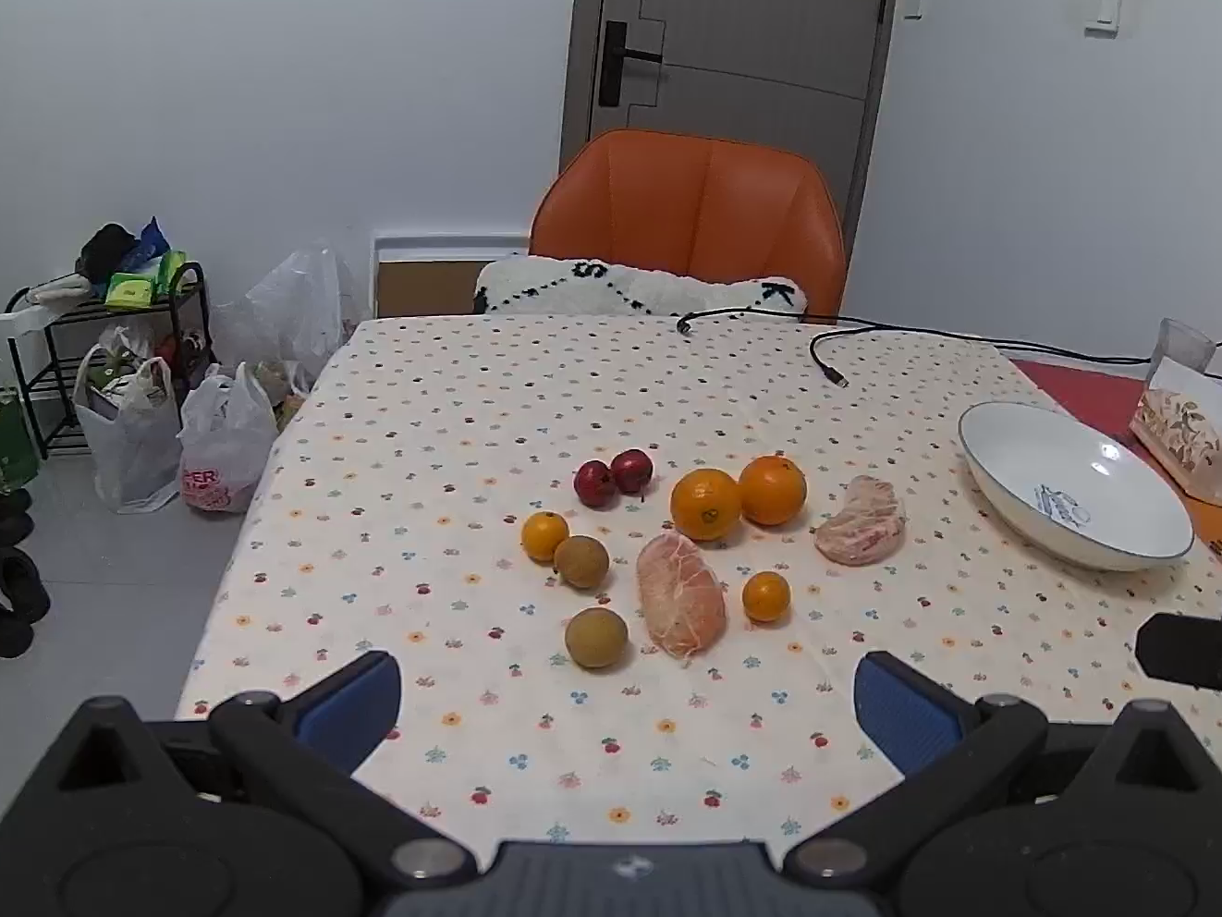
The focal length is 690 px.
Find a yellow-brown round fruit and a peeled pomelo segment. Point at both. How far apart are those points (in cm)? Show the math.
Yellow-brown round fruit: pixel (594, 633), depth ~ 29.1 cm
Peeled pomelo segment: pixel (682, 600), depth ~ 31.9 cm
Offset in the image plane ~ 4.1 cm
Depth offset = 31.9 - 29.1 = 2.8 cm
Straight-line distance = sqrt(offset in the image plane**2 + depth offset**2) = sqrt(4.1**2 + 2.8**2) = 5.0 cm
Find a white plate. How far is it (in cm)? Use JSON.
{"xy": [1067, 487], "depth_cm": 47.1}
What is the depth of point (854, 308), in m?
1.920
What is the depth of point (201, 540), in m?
1.421
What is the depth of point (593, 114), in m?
1.582
